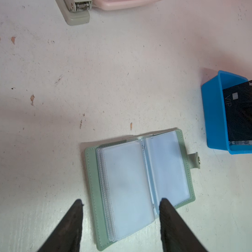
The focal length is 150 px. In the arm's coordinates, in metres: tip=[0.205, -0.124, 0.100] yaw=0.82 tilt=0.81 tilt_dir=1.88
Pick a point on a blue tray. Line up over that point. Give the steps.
Blue tray: at (212, 113)
Going straight down, the gripper lands at: (83, 186)
Gap right in the image ≈ 0.213 m
Gap up in the image ≈ 0.097 m
Image right, in the arm's axes = (cos(yaw), sin(yaw)) = (cos(0.82), sin(0.82)) = (0.682, 0.731)
Image up, in the arm's axes = (-sin(yaw), cos(yaw)) = (-0.731, 0.682)
Move = gap right · image right + gap up · image up = 0.213 · (0.682, 0.731) + 0.097 · (-0.731, 0.682) = (0.074, 0.222) m
New position = tip + move = (0.205, -0.124) + (0.074, 0.222) = (0.279, 0.098) m
Distance to move = √(0.074² + 0.222²) = 0.234 m
Lined up before moving (within 0.02 m)? 0.234 ≥ 0.02, so no
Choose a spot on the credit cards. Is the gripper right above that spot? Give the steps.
Credit cards: at (239, 115)
Going straight down, the gripper lands at: (83, 186)
Gap right in the image ≈ 0.253 m
Gap up in the image ≈ 0.094 m
Image right, in the arm's axes = (cos(yaw), sin(yaw)) = (cos(0.82), sin(0.82)) = (0.682, 0.731)
Image up, in the arm's axes = (-sin(yaw), cos(yaw)) = (-0.731, 0.682)
Move = gap right · image right + gap up · image up = 0.253 · (0.682, 0.731) + 0.094 · (-0.731, 0.682) = (0.104, 0.249) m
New position = tip + move = (0.205, -0.124) + (0.104, 0.249) = (0.309, 0.125) m
Distance to move = √(0.104² + 0.249²) = 0.270 m
Lined up (within 0.02 m)? 0.270 ≥ 0.02, so no
